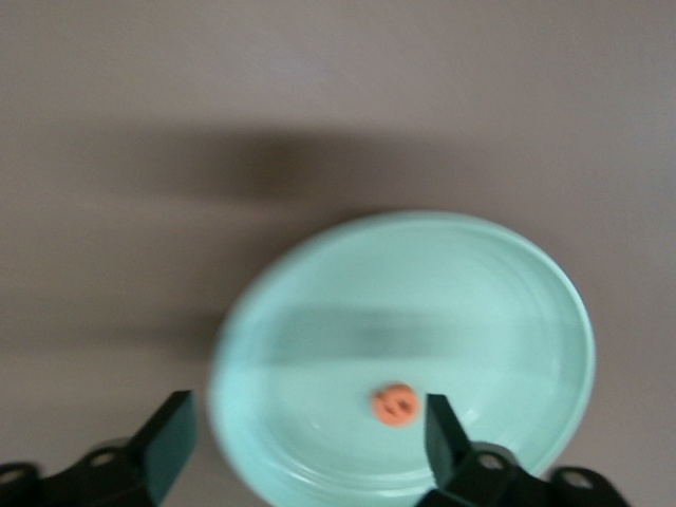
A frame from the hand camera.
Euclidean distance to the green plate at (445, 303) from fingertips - 93 mm
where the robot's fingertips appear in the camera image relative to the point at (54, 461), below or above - above
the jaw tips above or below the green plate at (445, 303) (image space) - below
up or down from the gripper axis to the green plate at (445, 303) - up
